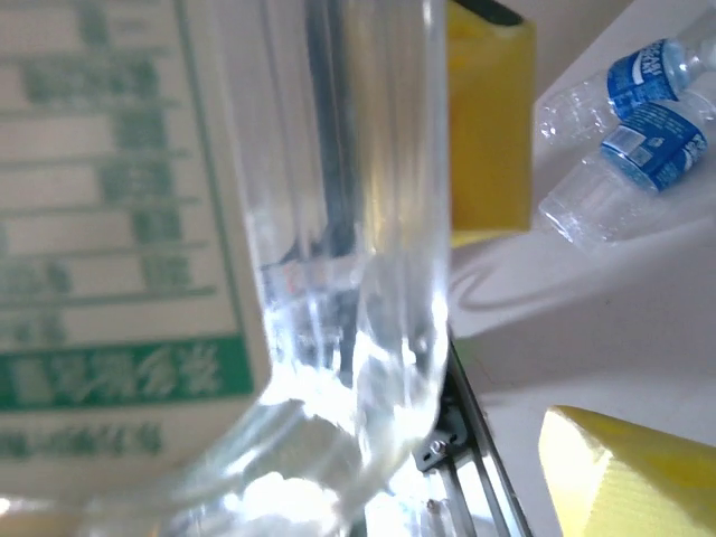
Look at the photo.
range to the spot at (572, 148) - 48.5 cm
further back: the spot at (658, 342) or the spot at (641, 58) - the spot at (641, 58)
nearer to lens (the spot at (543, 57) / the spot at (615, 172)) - the spot at (615, 172)
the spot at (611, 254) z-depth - 38.3 cm
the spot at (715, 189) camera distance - 33.9 cm
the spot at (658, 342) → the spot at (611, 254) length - 9.3 cm
